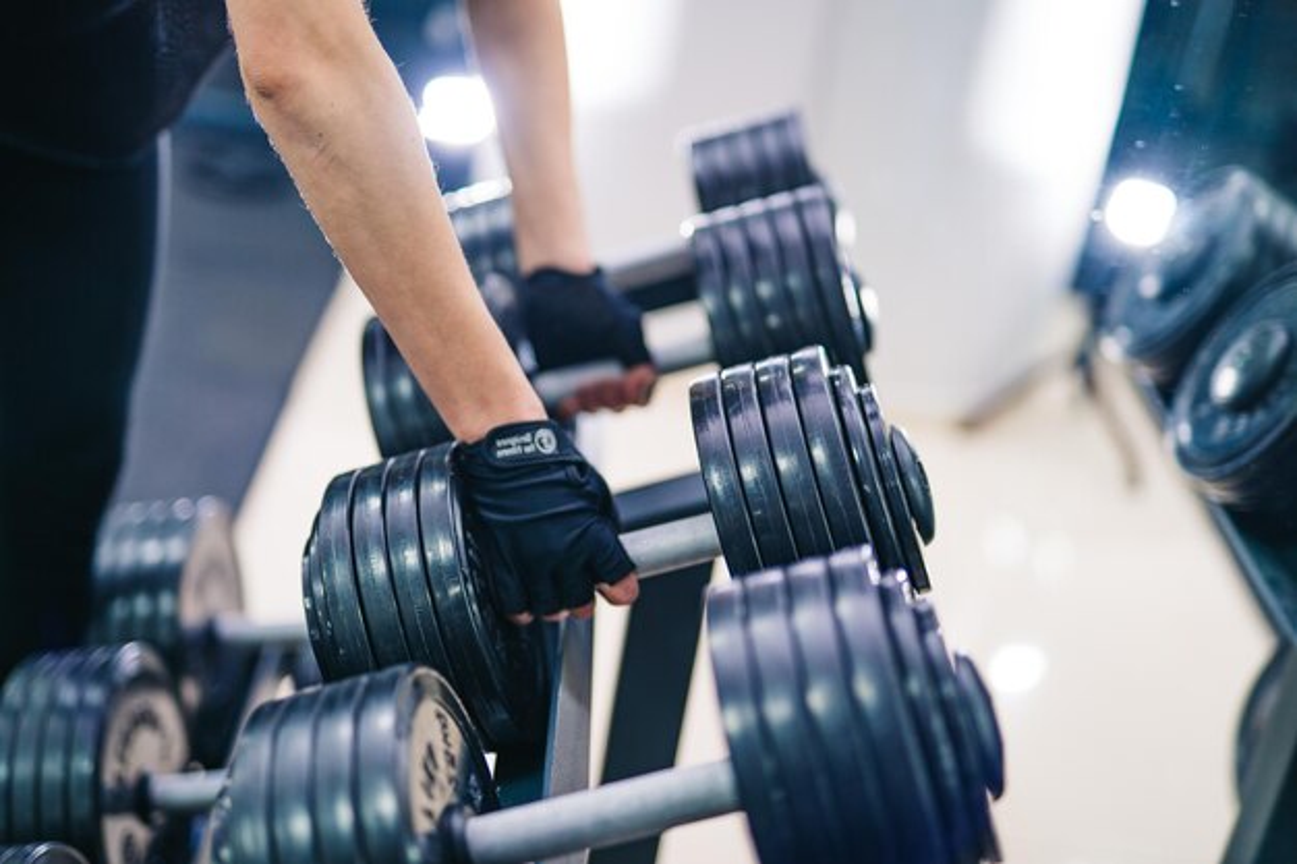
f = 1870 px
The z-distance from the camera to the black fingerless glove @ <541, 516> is 112.7 cm.
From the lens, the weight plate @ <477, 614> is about 111.1 cm away.
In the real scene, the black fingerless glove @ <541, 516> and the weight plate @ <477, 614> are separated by 7.0 cm, point to point.
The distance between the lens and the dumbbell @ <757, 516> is 110.7 cm.
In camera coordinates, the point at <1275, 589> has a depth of 133.5 cm.
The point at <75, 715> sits 132.6 cm from the camera.
